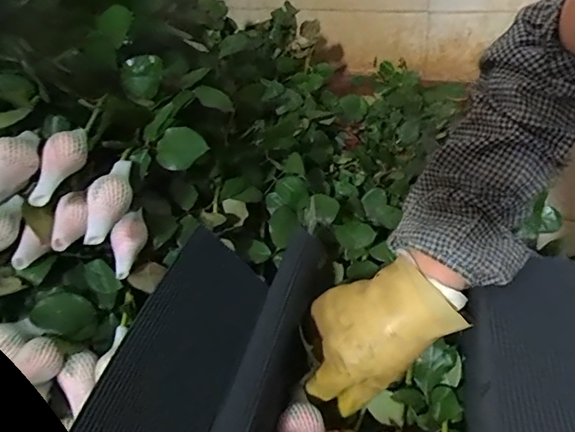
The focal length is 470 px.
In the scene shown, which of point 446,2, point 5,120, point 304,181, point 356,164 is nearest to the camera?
point 5,120

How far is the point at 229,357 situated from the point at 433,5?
0.96 meters

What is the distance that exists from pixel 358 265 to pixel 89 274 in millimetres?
273

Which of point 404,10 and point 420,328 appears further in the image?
point 404,10

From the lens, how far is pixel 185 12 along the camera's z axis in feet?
2.47

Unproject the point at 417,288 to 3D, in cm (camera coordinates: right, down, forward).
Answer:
(9.9, 5.5, 35.9)

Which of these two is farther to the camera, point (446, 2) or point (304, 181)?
point (446, 2)

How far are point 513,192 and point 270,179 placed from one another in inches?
11.31

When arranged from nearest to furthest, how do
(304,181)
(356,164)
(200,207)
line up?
(200,207) < (304,181) < (356,164)

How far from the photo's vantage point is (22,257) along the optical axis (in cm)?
39.9

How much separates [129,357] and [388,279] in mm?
216

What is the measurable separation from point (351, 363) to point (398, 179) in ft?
1.09

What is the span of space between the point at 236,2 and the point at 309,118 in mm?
749

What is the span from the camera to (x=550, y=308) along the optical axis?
1.154ft

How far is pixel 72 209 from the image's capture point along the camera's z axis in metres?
0.42

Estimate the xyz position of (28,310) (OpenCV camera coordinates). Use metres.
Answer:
(-0.228, 0.083, 0.417)

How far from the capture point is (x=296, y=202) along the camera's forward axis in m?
0.57

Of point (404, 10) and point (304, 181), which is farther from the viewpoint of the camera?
point (404, 10)

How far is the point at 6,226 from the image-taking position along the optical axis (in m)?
0.41

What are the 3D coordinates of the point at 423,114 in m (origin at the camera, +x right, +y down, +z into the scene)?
(0.224, -0.167, 0.780)

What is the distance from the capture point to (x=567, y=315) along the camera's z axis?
1.132ft

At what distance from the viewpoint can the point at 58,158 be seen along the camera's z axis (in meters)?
0.40

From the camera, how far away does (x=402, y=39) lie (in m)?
1.14
